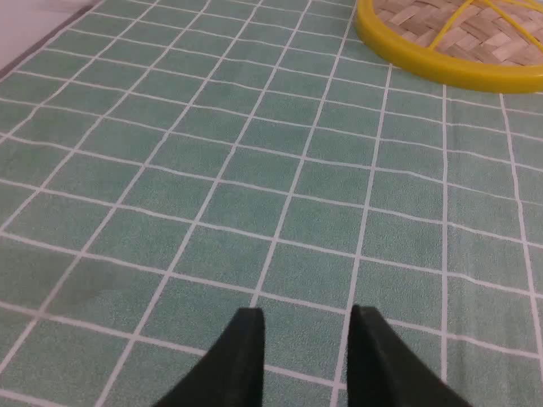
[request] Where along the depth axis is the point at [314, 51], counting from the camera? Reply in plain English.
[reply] The range from the camera to the point at [314, 51] is 461 millimeters.
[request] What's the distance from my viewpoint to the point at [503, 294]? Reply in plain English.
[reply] Measured from the camera, the point at [503, 294] is 277 millimeters away.
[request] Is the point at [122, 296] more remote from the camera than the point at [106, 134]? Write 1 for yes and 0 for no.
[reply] 0
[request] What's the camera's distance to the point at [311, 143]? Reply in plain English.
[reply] Relative to the camera, the point at [311, 143] sits at a depth of 363 millimeters.
